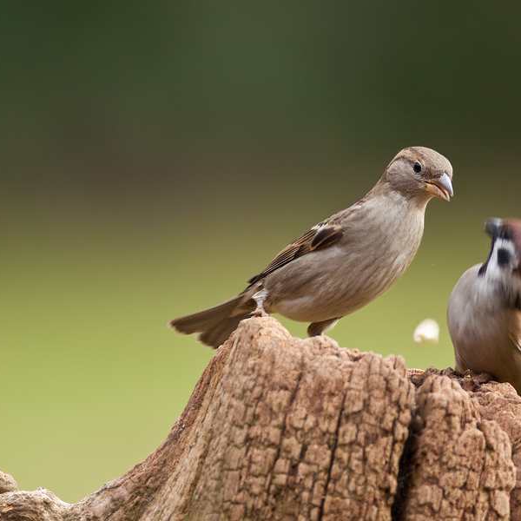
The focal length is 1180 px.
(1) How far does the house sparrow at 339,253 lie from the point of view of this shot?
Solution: ~52.3 centimetres
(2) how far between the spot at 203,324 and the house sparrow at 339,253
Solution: ~7.4 centimetres
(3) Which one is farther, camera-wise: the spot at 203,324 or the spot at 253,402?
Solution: The spot at 203,324
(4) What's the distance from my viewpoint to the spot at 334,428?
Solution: ~36.7 centimetres
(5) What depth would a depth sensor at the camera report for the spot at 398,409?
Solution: ~36.7 centimetres
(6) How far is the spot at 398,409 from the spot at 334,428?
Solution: ~2.1 centimetres
